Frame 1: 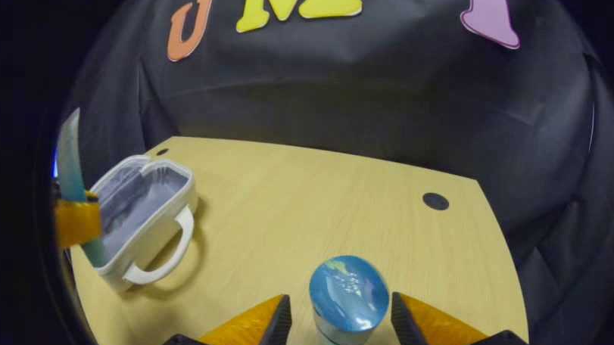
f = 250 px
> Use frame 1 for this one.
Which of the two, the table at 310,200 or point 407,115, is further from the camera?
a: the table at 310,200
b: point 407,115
b
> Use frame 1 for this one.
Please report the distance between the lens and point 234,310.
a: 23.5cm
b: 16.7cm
a
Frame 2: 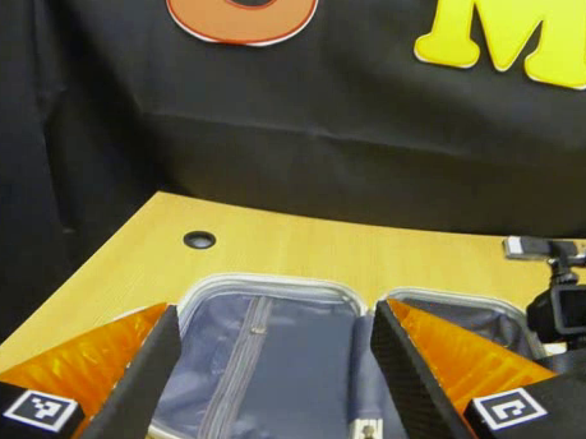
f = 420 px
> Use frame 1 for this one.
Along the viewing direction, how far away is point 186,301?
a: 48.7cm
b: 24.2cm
b
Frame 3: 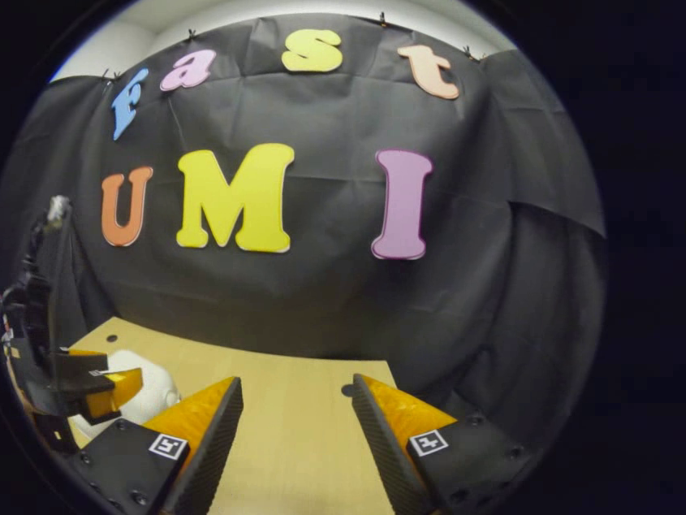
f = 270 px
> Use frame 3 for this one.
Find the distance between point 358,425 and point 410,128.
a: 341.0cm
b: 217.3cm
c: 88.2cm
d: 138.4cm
c
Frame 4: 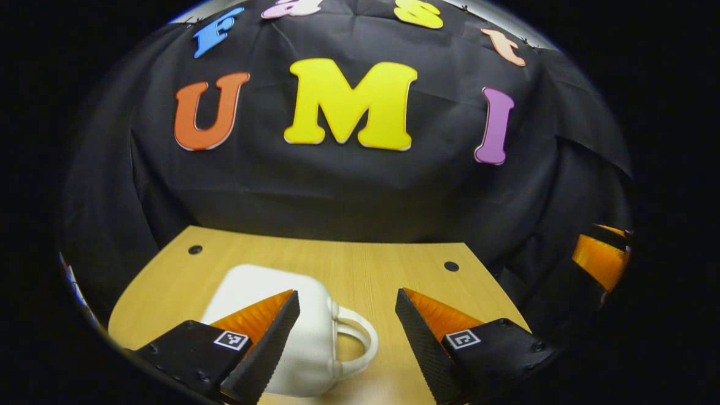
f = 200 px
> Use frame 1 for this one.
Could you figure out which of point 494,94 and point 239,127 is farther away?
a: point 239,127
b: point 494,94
a
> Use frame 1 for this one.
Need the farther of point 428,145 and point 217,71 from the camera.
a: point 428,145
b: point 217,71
b
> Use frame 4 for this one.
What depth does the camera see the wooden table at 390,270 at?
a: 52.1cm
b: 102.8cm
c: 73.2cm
a
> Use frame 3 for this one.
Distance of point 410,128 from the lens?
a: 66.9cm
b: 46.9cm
a
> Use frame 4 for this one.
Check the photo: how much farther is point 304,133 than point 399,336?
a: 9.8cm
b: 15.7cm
b
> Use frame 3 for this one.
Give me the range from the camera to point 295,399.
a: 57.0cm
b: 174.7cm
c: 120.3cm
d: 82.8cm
a
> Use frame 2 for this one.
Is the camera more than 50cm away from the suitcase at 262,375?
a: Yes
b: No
b
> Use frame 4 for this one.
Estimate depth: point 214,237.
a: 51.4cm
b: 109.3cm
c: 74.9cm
a
